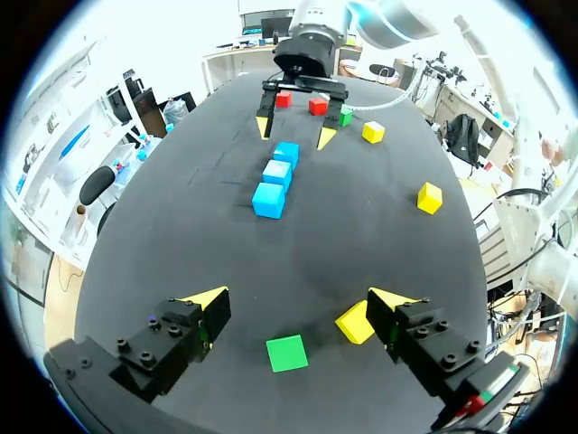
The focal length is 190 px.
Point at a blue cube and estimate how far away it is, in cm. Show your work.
Pixel: (267, 198)
Edges: (265, 216), (271, 184)
Size in the image = sqrt((271 - 265)^2 + (216 - 184)^2) = 33 px
Physical size: about 4.0 cm
Depth = focal length * physical size / size in the image = 190 * 4.0 / 33 = 23.0 cm
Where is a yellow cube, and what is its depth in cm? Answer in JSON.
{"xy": [430, 201], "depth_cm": 22.3}
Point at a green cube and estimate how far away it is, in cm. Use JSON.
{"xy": [285, 352], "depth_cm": 13.2}
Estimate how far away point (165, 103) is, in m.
1.395
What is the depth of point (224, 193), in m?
0.257
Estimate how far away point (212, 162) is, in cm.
29.3
